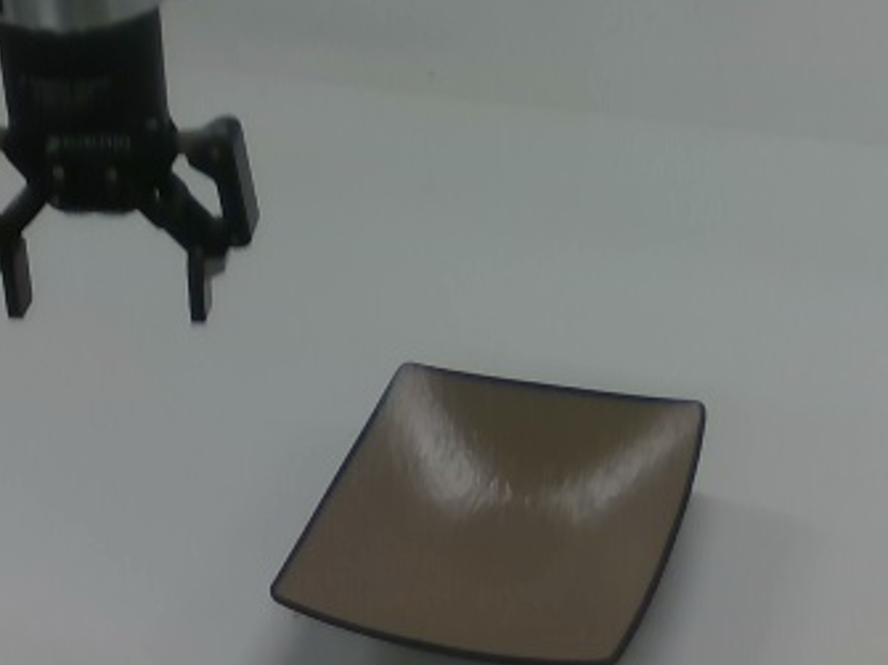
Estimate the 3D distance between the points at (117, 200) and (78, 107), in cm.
6.5
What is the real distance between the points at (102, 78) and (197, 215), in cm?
10.3
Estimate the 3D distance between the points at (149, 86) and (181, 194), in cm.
6.7
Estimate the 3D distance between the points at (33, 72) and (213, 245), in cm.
12.6
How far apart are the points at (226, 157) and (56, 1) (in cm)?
11.3
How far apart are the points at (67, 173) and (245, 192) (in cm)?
8.6
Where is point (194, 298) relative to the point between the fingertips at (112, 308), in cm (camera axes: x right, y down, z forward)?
4.4, -0.7, -2.0
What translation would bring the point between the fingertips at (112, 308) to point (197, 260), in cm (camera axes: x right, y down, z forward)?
4.6, -2.6, -3.0
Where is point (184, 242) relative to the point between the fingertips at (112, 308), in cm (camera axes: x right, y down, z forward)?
4.1, -3.5, -3.5
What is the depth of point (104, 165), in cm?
75.4
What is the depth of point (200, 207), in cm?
79.1
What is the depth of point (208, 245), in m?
0.78
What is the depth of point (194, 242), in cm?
77.7
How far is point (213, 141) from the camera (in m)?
0.75
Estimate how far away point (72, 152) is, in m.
0.76
